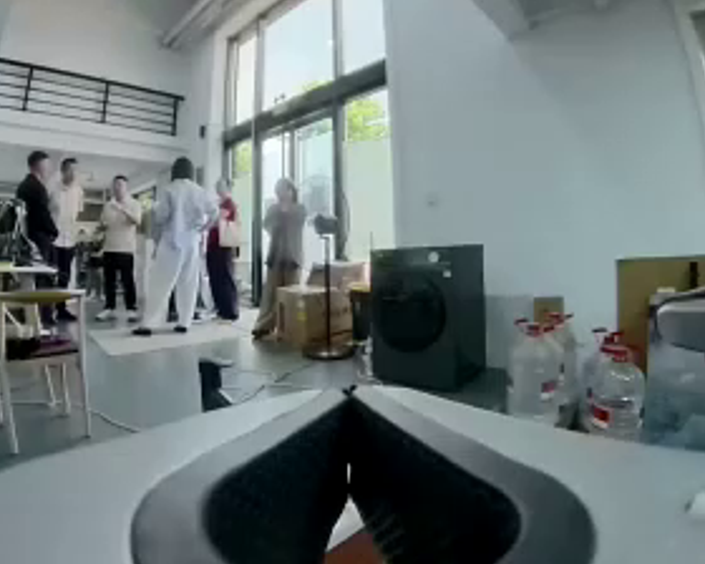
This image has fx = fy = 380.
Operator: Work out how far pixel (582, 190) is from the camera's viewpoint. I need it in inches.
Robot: approx. 84.4 in
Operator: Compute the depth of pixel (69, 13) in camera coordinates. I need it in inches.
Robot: approx. 154.5 in
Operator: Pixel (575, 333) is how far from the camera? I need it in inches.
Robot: approx. 91.1 in
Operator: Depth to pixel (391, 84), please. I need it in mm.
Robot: approx. 2893 mm
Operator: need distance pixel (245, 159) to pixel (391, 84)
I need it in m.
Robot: approx. 2.697 m
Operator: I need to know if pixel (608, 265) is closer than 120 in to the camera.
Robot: yes
